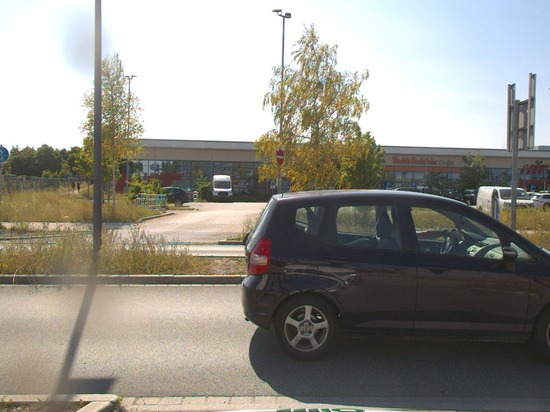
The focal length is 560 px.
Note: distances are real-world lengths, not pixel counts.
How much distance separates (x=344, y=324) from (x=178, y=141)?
60.0 m

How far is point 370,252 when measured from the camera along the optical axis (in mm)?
6029

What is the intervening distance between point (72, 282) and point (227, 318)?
4395 millimetres

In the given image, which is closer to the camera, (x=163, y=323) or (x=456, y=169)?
(x=163, y=323)

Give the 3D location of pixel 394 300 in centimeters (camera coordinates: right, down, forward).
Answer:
(109, 82, 500)

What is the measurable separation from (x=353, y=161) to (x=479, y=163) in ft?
175

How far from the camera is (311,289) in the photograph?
5036 millimetres

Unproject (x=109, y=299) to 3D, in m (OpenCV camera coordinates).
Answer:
(-2.20, 1.19, 7.45)

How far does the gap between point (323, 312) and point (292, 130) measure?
61.2 feet

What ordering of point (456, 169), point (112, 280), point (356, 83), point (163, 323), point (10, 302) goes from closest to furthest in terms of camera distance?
point (163, 323) < point (10, 302) < point (112, 280) < point (356, 83) < point (456, 169)

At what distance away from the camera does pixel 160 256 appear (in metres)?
9.64

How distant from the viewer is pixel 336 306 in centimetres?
506

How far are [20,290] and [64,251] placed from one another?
1085mm

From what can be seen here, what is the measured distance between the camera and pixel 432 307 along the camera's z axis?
5037 mm

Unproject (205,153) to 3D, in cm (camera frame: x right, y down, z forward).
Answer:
(-846, -616, 6813)

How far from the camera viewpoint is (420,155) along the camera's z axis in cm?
7078

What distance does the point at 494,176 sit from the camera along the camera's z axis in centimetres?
7144

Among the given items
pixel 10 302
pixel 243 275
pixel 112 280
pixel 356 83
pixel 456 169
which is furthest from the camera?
pixel 456 169

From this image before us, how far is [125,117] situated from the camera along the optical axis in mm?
24339

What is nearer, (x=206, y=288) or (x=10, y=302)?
(x=206, y=288)

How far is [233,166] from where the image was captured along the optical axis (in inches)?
2699

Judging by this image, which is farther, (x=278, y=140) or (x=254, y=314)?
(x=278, y=140)

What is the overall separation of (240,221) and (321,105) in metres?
19.7
